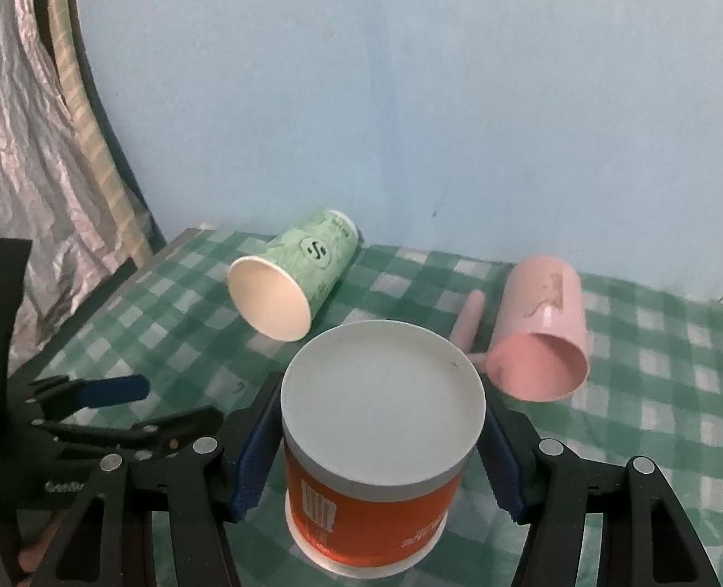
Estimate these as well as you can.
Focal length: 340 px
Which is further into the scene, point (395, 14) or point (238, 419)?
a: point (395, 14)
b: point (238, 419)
a
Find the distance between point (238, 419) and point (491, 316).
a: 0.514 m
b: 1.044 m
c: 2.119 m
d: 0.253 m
d
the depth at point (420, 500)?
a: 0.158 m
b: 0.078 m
b
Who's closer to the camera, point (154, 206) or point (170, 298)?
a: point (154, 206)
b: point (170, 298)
b
